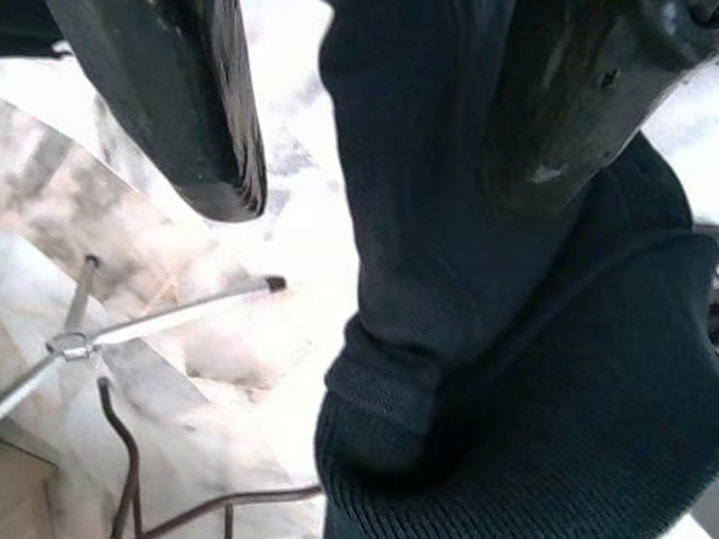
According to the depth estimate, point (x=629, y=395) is 4.4 in from the camera.
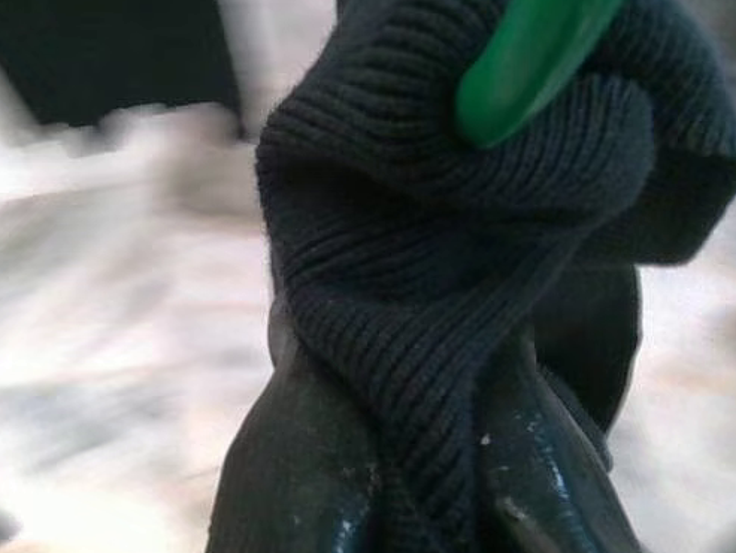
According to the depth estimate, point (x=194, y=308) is 32.9 in from the camera.
